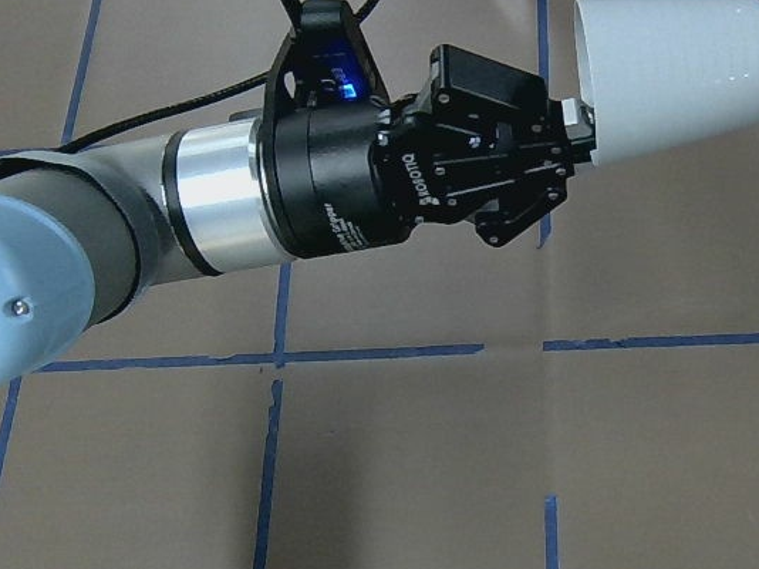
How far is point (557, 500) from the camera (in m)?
0.826
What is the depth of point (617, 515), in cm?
81.8
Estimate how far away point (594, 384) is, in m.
0.866
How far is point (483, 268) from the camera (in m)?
0.920
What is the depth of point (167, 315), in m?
0.913
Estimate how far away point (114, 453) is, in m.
0.863
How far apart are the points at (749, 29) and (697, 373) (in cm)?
46.5
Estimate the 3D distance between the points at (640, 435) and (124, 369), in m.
0.466
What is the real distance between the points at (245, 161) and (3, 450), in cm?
53.7
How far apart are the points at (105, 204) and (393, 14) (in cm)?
67.1
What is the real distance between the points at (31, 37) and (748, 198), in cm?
78.1
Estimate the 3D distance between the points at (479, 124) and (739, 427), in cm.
44.8
